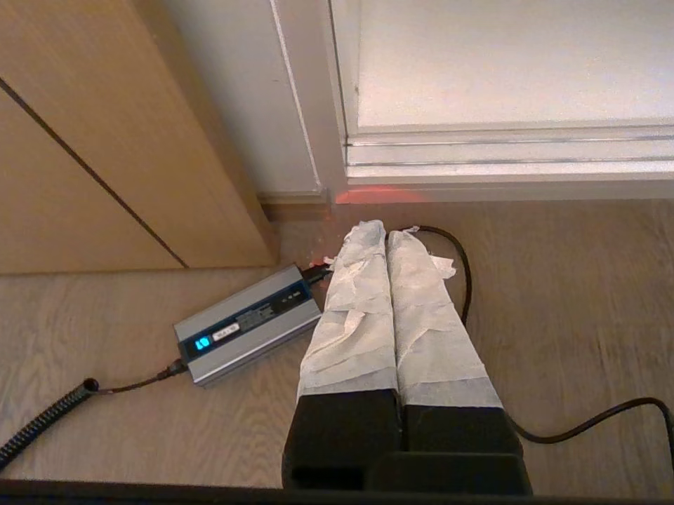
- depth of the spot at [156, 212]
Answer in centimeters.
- I'd say 63.2 cm.
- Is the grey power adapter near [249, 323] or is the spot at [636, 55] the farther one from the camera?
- My answer is the spot at [636, 55].
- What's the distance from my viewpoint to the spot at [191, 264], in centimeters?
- Somewhere near 79.1 cm.
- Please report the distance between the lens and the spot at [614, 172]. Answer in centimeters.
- Looks like 75.1 cm.
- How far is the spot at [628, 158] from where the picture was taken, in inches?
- Maybe 29.7 in.
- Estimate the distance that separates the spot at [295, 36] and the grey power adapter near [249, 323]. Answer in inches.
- I'd say 16.6 in.
